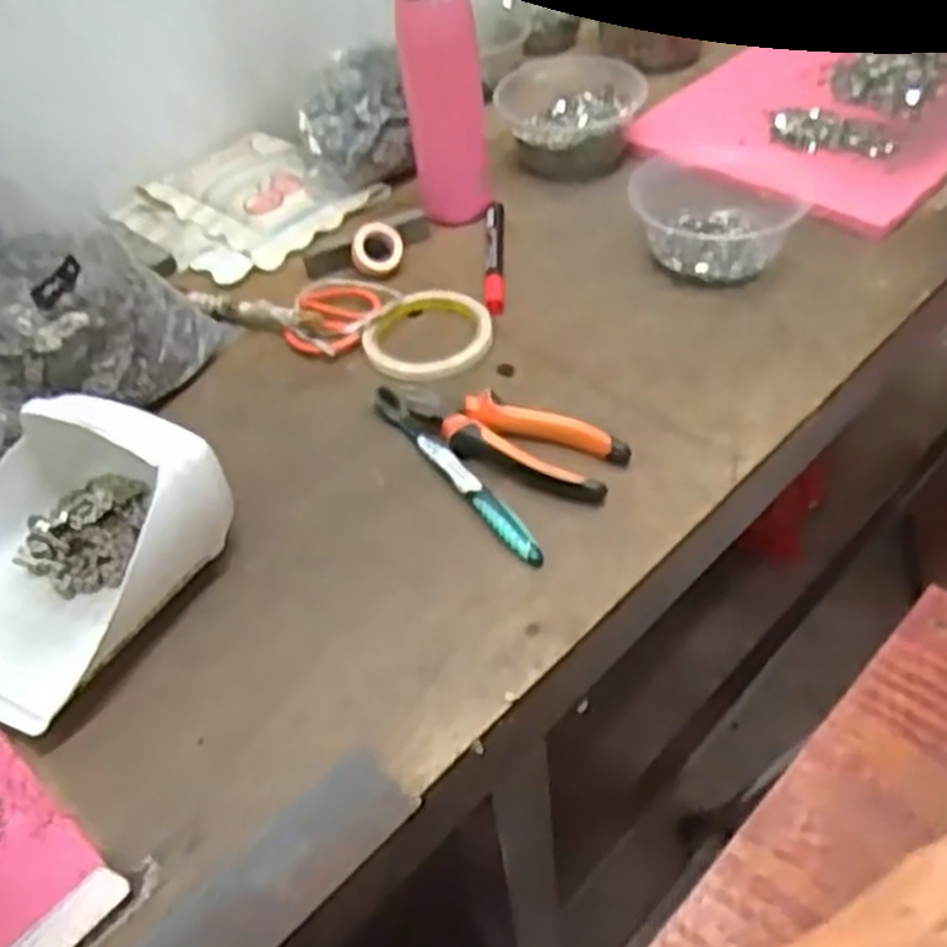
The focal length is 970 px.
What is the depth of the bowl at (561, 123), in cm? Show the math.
Edges: (492, 98), (647, 98)
Actual size across the line of sight ≈ 13.9 cm
Size in the image = 647 − 492 = 155 px
Depth = focal length × actual size ÷ size in the image = 970 × 13.9 ÷ 155 = 87.0 cm
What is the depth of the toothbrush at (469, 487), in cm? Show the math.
Edges: (375, 394), (543, 563)
Actual size across the line of sight ≈ 15.3 cm
Size in the image = √((543 − 375)² + (563 − 394)²) = 238 px
Depth = focal length × actual size ÷ size in the image = 970 × 15.3 ÷ 238 = 62.4 cm
